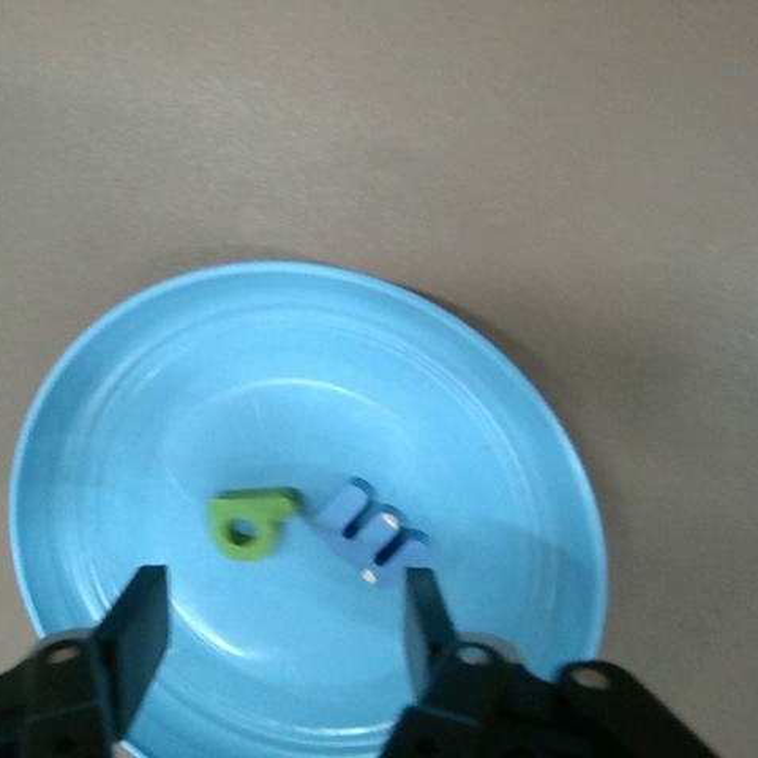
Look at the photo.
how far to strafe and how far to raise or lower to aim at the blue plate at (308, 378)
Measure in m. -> right by 0.006 m, up by 0.061 m
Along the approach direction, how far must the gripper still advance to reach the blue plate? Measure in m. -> 0.046 m
